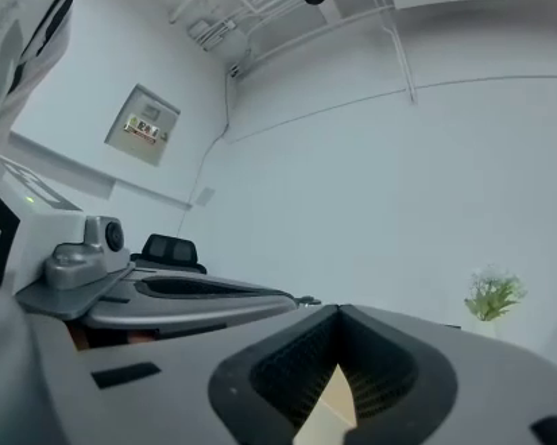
how far away is point (325, 117) from the camera in this shot
Report lengths in m. A rough figure will do.
Roughly 1.2 m from the viewpoint.
Which is the more distant of point (212, 37) and point (290, 248)?
I'd go with point (212, 37).
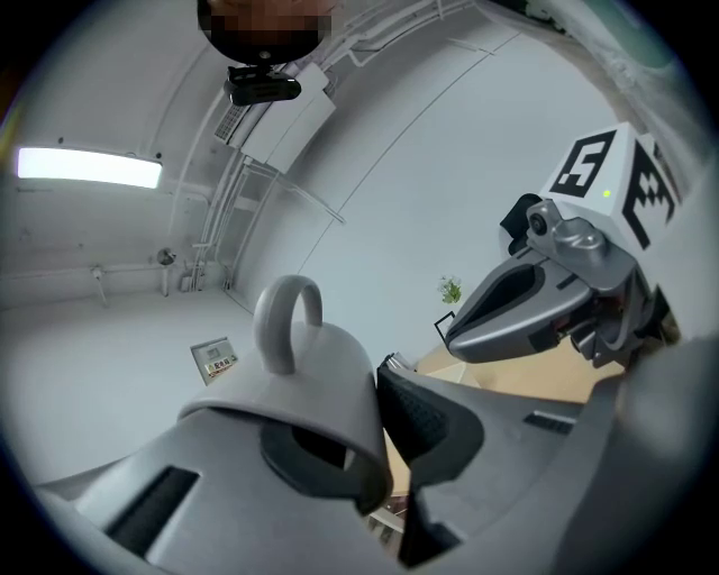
how far away is point (221, 331) from the camera in this shot
Report lengths in m. A rough figure will do.
Roughly 1.6 m from the viewpoint.
Which is the more distant of point (237, 318) and point (352, 274)?
I'd go with point (237, 318).
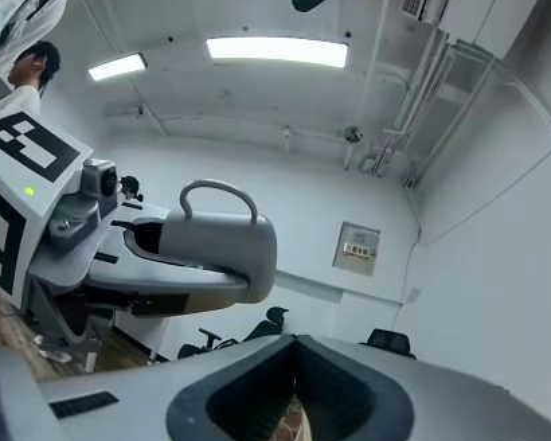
how far away is point (469, 332) from the camera in this shot
Report lengths in m. A rough figure will do.
Roughly 0.9 m from the viewpoint.
Which is the more distant of point (272, 315) and point (226, 136)?
I'd go with point (226, 136).
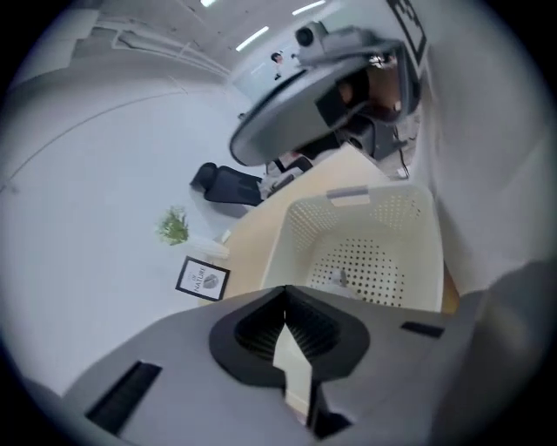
how far away is point (194, 153) from the camera in this shot
Report lengths in m. A rough figure will do.
Roughly 1.1 m from the viewpoint.
Which is the more distant of point (173, 191) and point (198, 146)?
I'd go with point (198, 146).
